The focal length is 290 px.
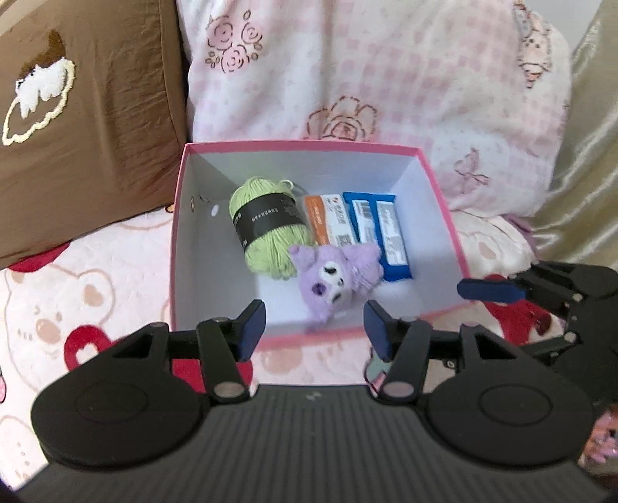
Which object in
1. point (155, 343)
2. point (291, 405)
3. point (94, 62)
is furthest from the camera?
point (94, 62)

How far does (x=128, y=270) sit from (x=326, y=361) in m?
0.265

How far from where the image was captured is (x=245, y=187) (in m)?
0.314

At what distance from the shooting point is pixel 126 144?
268 millimetres

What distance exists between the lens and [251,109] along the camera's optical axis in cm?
30.5

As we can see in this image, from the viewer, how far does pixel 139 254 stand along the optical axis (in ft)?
1.048

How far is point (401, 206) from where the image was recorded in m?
0.399

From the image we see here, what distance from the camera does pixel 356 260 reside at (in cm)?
31.4

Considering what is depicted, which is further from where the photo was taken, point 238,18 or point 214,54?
point 214,54

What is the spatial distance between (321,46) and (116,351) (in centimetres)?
31.8

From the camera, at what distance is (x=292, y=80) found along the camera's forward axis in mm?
288

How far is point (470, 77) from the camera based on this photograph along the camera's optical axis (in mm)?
297

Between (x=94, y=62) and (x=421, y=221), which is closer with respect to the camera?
(x=94, y=62)

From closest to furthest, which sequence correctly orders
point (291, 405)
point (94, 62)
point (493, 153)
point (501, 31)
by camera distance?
point (291, 405), point (94, 62), point (501, 31), point (493, 153)

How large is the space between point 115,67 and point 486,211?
0.578 m

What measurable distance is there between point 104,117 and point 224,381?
1.044ft

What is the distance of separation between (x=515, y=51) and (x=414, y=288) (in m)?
0.385

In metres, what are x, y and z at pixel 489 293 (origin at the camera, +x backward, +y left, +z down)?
(-0.191, -0.138, 0.042)

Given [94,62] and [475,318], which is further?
[475,318]

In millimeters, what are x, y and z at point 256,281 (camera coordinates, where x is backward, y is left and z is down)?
(-338, 65, 51)

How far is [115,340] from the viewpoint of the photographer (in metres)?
0.267

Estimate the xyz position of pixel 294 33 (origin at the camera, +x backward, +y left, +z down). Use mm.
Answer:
(-247, 18, -216)

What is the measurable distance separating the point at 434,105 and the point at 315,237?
238 millimetres
